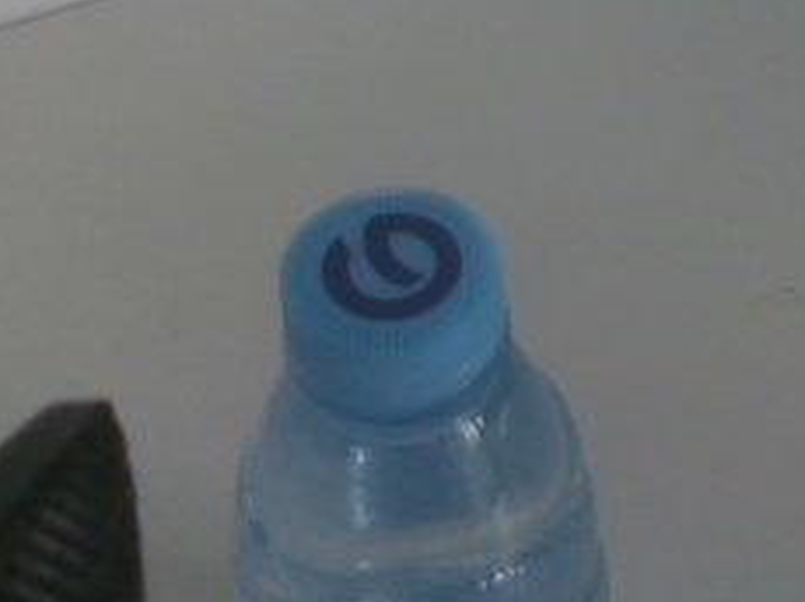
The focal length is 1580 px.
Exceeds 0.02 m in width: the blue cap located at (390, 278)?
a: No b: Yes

b

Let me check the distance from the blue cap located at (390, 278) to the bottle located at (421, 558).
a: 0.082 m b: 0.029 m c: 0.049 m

c

